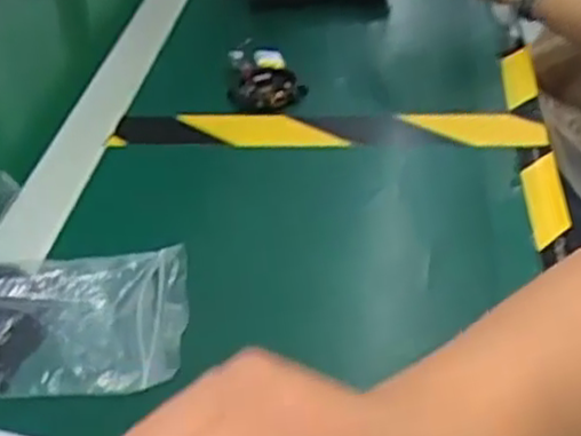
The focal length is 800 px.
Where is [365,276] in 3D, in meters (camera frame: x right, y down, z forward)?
(0.062, 0.049, 0.672)

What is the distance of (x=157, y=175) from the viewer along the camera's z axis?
22.36 inches

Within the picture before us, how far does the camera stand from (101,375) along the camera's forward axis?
1.252 feet

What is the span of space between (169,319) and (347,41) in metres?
0.379

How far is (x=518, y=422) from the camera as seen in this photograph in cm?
26.3

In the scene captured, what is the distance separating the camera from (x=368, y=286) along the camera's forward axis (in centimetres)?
68.1

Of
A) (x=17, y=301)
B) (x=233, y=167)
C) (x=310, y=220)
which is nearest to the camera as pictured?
(x=17, y=301)

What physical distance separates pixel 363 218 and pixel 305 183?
0.061 metres

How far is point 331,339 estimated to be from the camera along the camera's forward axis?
0.712 metres

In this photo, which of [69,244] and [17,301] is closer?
[17,301]

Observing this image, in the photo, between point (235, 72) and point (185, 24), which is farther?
point (185, 24)

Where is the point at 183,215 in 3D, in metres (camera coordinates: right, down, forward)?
(-0.080, -0.002, 0.601)

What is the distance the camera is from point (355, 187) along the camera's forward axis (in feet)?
1.921

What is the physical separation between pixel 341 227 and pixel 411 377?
366mm

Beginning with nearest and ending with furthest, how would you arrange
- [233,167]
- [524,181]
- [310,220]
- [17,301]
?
1. [17,301]
2. [524,181]
3. [233,167]
4. [310,220]

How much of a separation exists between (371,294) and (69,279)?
1.050 feet

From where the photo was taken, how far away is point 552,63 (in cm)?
77.9

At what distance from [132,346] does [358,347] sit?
0.347m

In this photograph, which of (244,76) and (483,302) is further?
(483,302)

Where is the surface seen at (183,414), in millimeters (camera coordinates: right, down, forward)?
(-26, 48, 197)

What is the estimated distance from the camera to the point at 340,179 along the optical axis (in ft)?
1.899

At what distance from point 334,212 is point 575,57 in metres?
0.323

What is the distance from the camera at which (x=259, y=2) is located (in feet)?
2.276
